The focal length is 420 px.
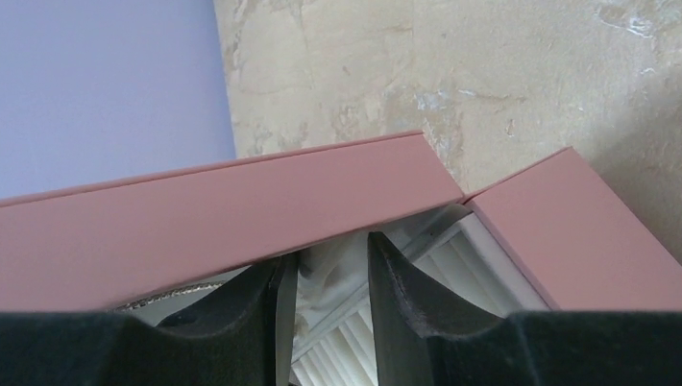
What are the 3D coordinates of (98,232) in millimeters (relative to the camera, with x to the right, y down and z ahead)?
(-56, 9, 95)

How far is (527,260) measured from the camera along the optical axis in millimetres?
145

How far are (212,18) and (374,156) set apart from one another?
0.550 meters

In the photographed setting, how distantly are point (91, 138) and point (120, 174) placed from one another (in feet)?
0.178

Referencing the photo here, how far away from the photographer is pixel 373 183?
5.18 inches

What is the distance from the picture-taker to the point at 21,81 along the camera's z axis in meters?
0.476

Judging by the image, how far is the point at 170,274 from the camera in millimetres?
98

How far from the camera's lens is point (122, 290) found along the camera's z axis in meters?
0.092

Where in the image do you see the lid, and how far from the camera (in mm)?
(211, 220), 107 mm

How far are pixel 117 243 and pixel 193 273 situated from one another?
18 millimetres

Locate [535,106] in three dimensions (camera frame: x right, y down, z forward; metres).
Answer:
(0.101, -0.045, 0.216)

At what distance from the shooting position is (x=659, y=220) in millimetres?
179

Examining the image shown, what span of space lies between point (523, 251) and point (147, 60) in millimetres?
551

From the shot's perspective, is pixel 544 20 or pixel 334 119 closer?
pixel 544 20

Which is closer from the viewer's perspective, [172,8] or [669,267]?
[669,267]

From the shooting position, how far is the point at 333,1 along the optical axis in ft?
1.123

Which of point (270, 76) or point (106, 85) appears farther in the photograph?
point (106, 85)

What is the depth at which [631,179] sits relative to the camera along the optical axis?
18.5cm
